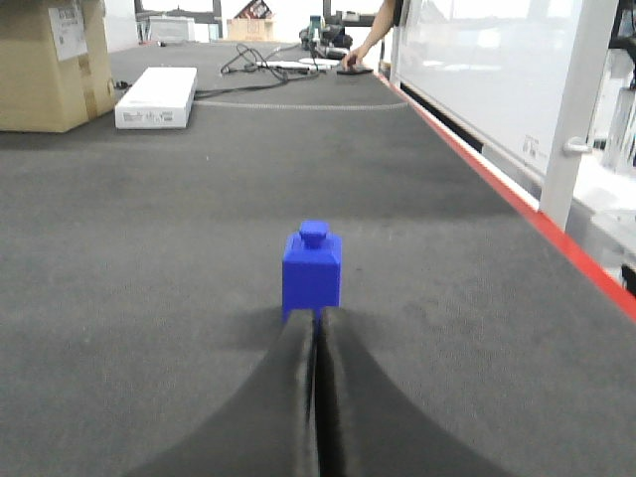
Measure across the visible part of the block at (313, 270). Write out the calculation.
Physical size ~ 4.6 cm
Edges: (282, 270), (341, 270)
Size in pixels = 341 - 282 = 59 px
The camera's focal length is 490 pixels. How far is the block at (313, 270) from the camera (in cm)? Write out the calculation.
Depth = focal length * physical size / size in pixels = 490 * 4.6 / 59 = 38.2 cm
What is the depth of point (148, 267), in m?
0.511
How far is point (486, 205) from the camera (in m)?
0.699
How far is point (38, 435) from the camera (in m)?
0.317
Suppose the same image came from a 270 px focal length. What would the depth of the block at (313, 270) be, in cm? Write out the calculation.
Depth = focal length * physical size / size in pixels = 270 * 4.6 / 59 = 21.1 cm
